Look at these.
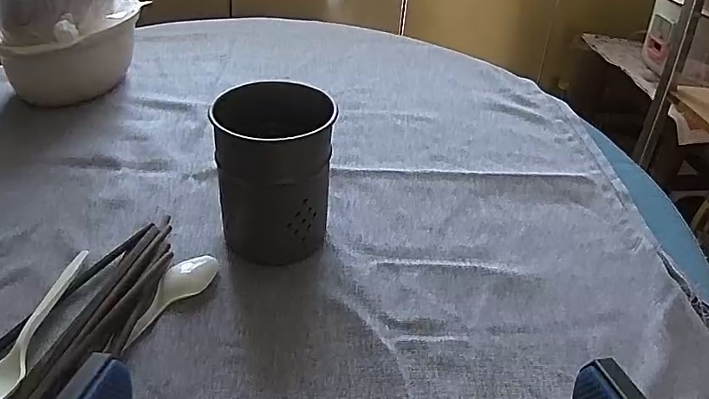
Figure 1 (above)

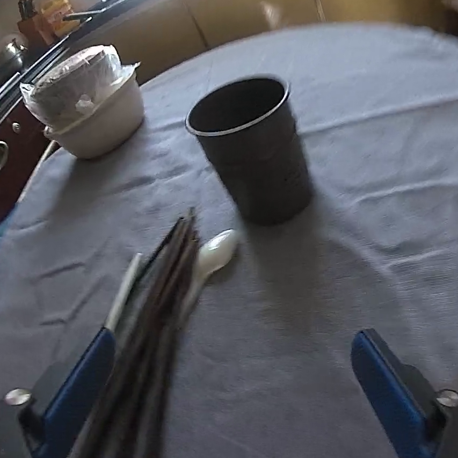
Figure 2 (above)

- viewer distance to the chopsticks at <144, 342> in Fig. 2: 10.0 inches
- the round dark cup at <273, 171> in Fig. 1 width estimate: 2.8 inches
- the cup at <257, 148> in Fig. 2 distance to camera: 8.6 inches
